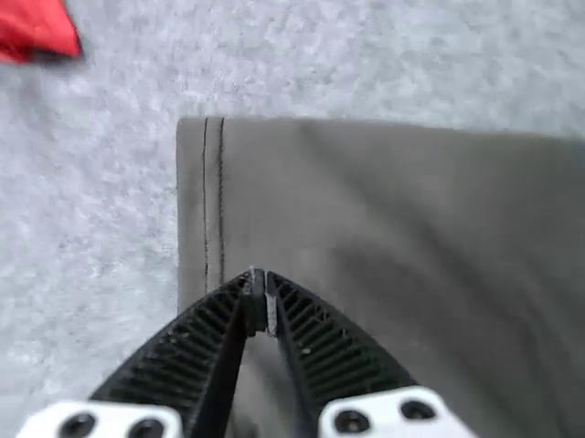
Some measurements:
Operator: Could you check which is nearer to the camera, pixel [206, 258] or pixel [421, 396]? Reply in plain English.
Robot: In this photo, of pixel [206, 258] and pixel [421, 396], the one closer to the camera is pixel [421, 396].
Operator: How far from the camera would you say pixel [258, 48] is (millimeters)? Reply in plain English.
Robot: The range from the camera to pixel [258, 48] is 186 mm.
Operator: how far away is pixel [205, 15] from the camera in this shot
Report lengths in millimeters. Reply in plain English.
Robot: The image puts pixel [205, 15] at a depth of 189 mm.
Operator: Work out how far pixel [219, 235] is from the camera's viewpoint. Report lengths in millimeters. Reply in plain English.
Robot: The camera is separated from pixel [219, 235] by 165 mm.
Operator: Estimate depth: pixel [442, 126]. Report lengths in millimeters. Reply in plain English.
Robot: The camera sees pixel [442, 126] at a depth of 175 mm.
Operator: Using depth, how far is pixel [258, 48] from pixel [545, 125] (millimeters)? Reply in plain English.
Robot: The 3D distance between pixel [258, 48] and pixel [545, 125] comes to 126 mm.
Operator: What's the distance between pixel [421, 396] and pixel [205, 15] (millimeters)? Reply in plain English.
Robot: Taking depth into account, pixel [421, 396] and pixel [205, 15] are 178 mm apart.
